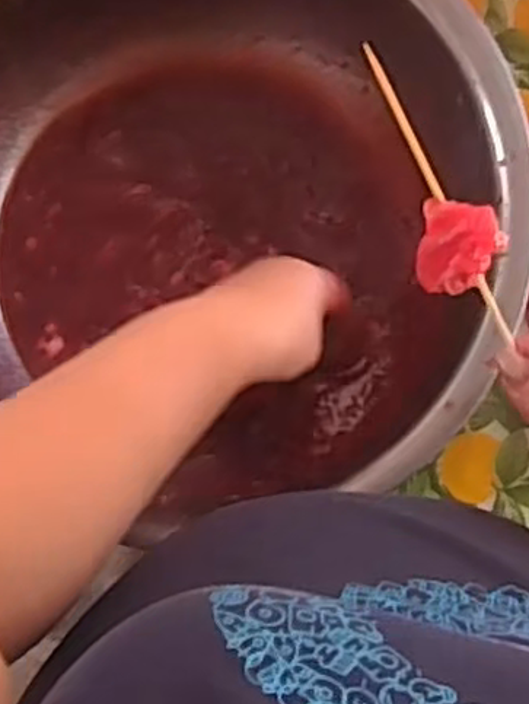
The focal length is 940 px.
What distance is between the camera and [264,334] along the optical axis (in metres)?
0.51

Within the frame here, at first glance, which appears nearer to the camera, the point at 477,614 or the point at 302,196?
the point at 477,614

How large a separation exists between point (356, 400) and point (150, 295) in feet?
0.50

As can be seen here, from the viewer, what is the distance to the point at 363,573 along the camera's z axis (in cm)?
35.6

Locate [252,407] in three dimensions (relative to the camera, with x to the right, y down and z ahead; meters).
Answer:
(-0.008, 0.037, 0.615)

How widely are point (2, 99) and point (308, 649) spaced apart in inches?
18.79

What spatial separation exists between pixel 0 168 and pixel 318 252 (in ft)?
0.72

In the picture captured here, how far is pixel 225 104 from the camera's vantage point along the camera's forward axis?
0.66 m

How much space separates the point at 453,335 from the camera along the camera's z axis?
1.982 feet

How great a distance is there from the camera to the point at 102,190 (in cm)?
64.5

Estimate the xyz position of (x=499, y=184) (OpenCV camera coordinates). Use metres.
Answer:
(0.132, -0.094, 0.556)

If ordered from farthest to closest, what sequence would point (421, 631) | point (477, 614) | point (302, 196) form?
1. point (302, 196)
2. point (477, 614)
3. point (421, 631)

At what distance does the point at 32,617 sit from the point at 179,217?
32.2 centimetres

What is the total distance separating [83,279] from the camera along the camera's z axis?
0.64 metres

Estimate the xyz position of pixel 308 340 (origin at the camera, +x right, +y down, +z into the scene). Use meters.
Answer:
(0.025, -0.006, 0.546)

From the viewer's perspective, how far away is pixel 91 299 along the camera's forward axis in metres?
0.63

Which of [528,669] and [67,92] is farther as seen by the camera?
[67,92]

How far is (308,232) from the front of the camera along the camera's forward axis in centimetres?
65.0

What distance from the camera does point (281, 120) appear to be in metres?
0.66

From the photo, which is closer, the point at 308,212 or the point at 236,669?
the point at 236,669

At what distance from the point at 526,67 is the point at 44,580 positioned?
0.48 m

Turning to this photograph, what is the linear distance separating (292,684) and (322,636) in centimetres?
2.0

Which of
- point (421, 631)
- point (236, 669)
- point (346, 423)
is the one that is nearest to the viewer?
point (236, 669)
